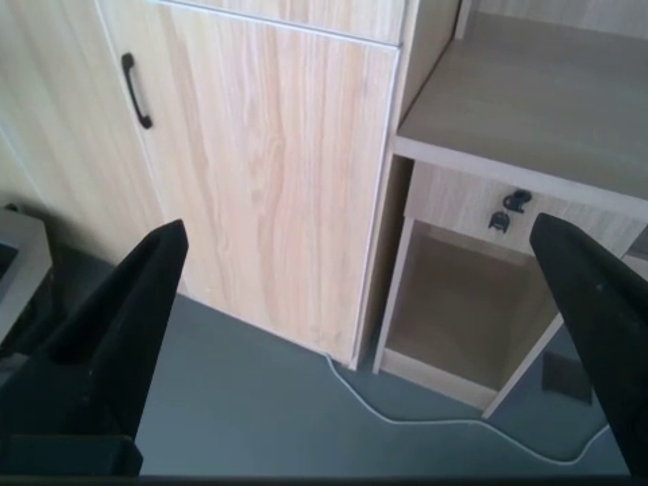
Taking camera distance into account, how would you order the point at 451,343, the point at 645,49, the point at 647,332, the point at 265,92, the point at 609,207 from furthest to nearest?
the point at 451,343 > the point at 645,49 > the point at 265,92 > the point at 609,207 > the point at 647,332

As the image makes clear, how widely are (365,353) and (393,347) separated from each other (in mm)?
95

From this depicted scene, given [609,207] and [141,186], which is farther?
[141,186]

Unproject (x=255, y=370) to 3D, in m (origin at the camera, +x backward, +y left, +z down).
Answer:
(-1.078, 0.168, 0.312)

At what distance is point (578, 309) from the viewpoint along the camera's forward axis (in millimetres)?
107

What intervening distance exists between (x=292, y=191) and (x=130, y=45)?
12.61 inches

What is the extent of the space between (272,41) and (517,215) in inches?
15.32

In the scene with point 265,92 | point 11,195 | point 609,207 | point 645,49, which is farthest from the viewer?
point 11,195

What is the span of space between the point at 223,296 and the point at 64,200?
45.5 cm

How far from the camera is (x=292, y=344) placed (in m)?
1.12

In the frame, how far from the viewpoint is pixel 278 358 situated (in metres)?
1.10

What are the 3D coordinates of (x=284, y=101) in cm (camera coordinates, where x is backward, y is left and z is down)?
(-61.3, 5.5, -19.2)

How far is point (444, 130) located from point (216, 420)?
79.8 cm

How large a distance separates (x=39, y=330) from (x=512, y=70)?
1.10m

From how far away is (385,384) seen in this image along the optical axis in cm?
106.5

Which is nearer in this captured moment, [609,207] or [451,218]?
[609,207]

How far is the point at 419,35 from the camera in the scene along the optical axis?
1.731 feet

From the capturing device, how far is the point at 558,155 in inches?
22.13

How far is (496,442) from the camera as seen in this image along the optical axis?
3.252 feet

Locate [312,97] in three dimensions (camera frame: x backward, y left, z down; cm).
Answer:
(-59.0, 1.6, -19.0)

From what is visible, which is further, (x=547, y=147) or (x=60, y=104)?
(x=60, y=104)

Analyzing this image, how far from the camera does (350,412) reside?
1021 mm

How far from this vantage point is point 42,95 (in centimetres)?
82.3
